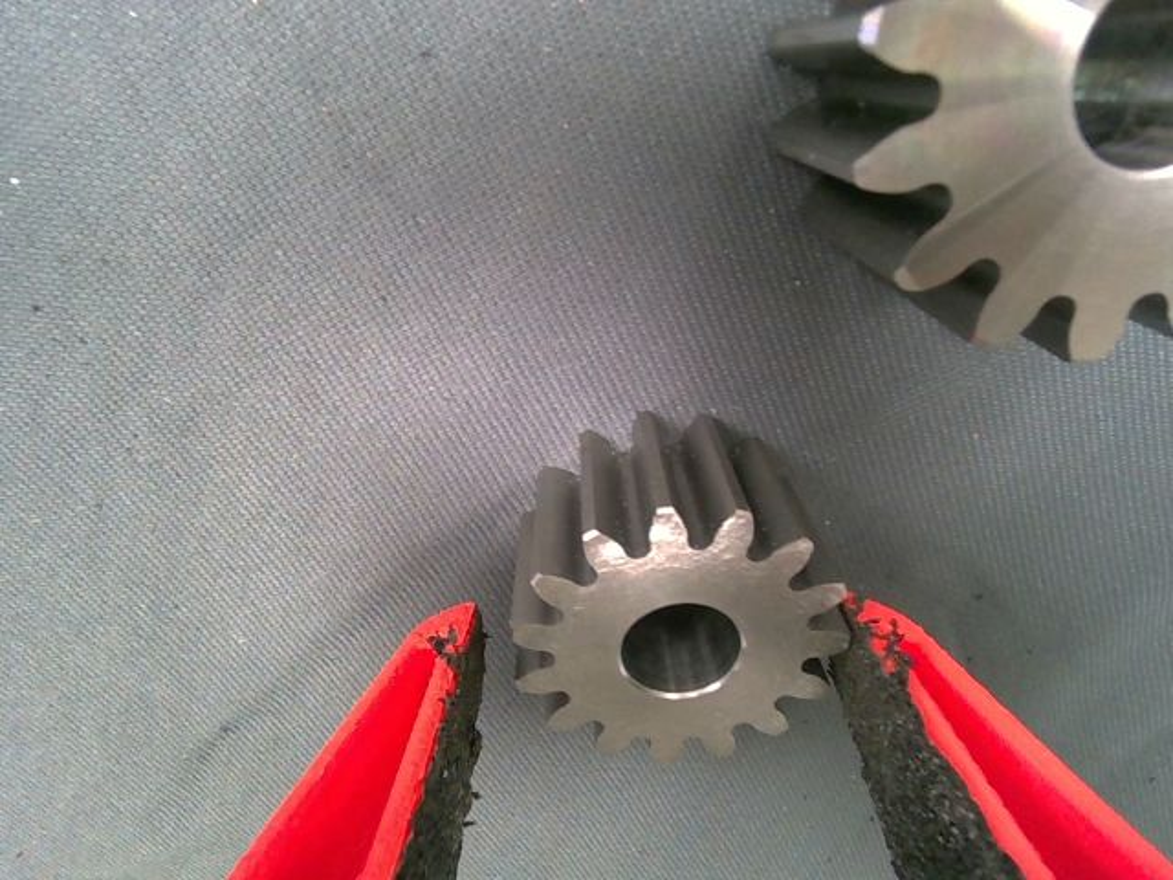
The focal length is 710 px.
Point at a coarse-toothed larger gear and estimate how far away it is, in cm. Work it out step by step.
Location: (702, 659)
Edges: (664, 428), (687, 738)
Span in pixels = sqrt((687 - 664)^2 + (738 - 428)^2) = 311 px
Physical span ≈ 4.1 cm
Distance = focal length * physical span / span in pixels = 710 * 4.1 / 311 = 9.4 cm
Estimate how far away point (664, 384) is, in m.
0.10
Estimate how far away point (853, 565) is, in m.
0.11
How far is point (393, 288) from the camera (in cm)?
8.9
